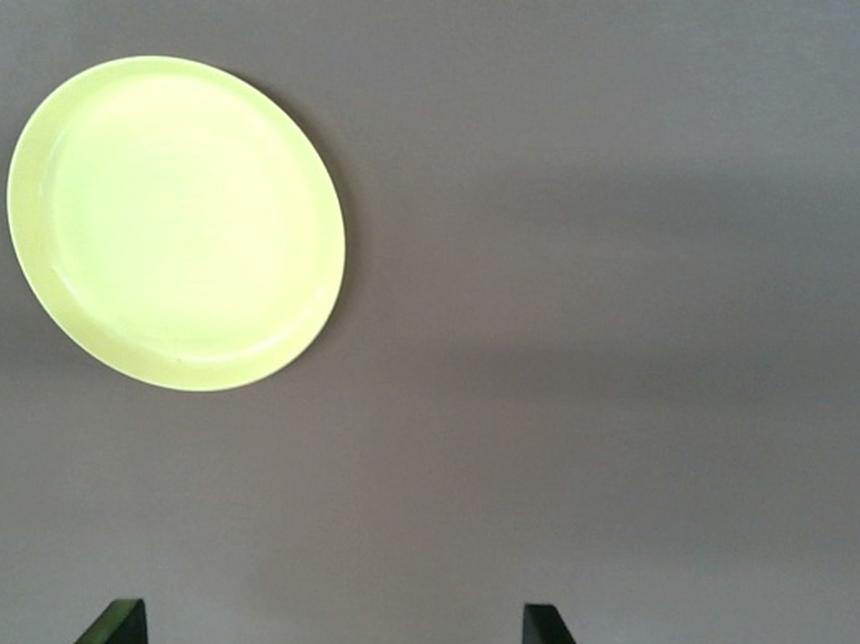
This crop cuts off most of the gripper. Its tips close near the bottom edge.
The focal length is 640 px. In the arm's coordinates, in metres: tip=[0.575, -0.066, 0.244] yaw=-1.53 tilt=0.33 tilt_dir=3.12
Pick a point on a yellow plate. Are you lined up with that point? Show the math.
Yellow plate: pixel (179, 222)
Where the gripper would land: (369, 308)
Offset right in the picture ≈ -0.107 m
Offset up in the picture ≈ 0.053 m
Picture right, in the arm's axes = (cos(yaw), sin(yaw)) = (cos(-1.53), sin(-1.53)) = (0.041, -0.999)
Picture up, in the arm's axes = (-sin(yaw), cos(yaw)) = (0.999, 0.041)
Move = offset right × picture right + offset up × picture up = -0.107 × (0.041, -0.999) + 0.053 × (0.999, 0.041) = (0.049, 0.109) m
Target = tip + move = (0.575, -0.066) + (0.049, 0.109) = (0.624, 0.043) m
Distance to move = √(0.049² + 0.109²) = 0.120 m
Lined up (within 0.02 m)? 0.120 ≥ 0.02, so no
